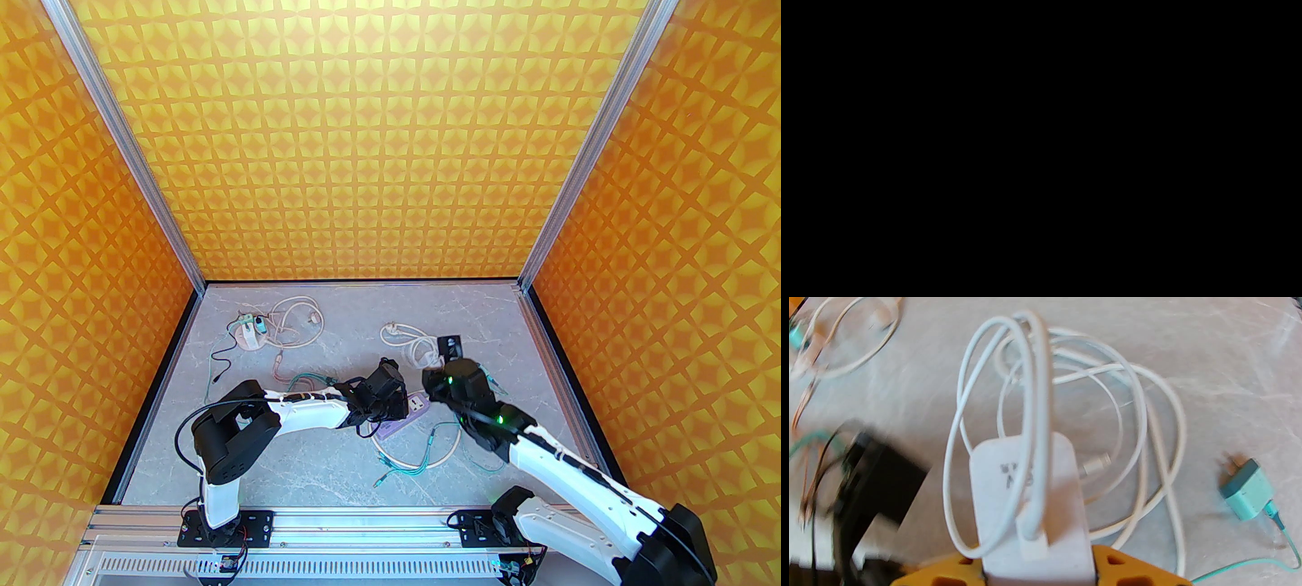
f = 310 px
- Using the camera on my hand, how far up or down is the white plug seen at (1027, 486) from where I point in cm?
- up 3.2 cm
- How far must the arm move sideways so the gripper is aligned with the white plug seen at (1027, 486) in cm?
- left 0.4 cm
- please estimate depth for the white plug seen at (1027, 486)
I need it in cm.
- 7.3 cm
